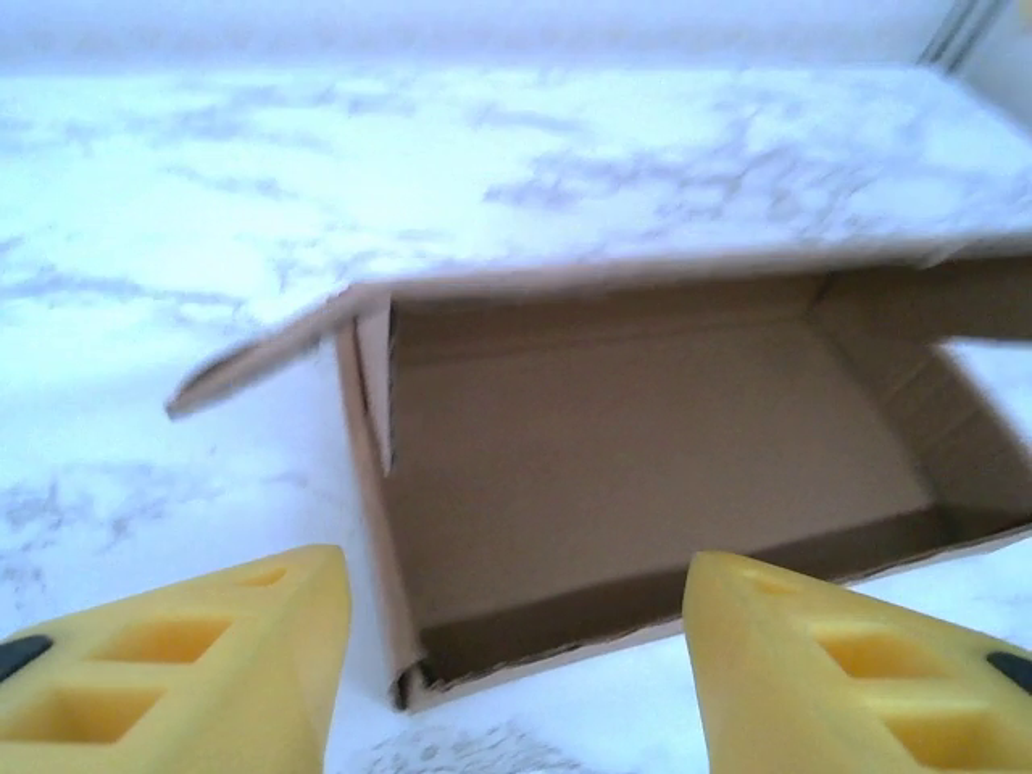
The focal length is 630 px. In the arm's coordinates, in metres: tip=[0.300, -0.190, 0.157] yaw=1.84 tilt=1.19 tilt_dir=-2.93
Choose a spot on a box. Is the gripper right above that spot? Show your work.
Box: at (568, 428)
Spot straight below the gripper: (453, 749)
Offset right in the image ≈ 0.045 m
Offset up in the image ≈ 0.139 m
Image right, in the arm's axes = (cos(yaw), sin(yaw)) = (cos(1.84), sin(1.84)) = (-0.266, 0.964)
Image up, in the arm's axes = (-sin(yaw), cos(yaw)) = (-0.964, -0.266)
Move = offset right · image right + offset up · image up = 0.045 · (-0.266, 0.964) + 0.139 · (-0.964, -0.266) = (-0.146, 0.006) m
Target = tip + move = (0.300, -0.190) + (-0.146, 0.006) = (0.154, -0.184) m
Length of the move = √((-0.146)² + 0.006²) = 0.146 m
Lined up (within 0.02 m)? 0.146 ≥ 0.02, so no
